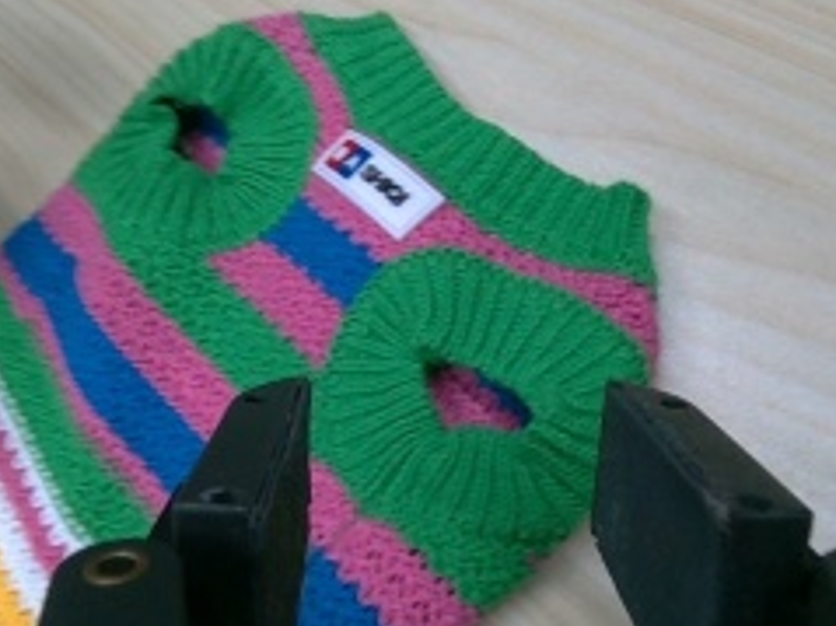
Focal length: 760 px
1. Going by the photo, to move the knit cloth at <208, 274> to where the white label at <358, 166> is, would you go right or left?
right
2. Which vertical direction in the frame gets the white label at <358, 166> over to the knit cloth at <208, 274>?
down
3. Does the white label at <358, 166> measure narrower than 2.7 centimetres? Answer yes or no.
Yes.
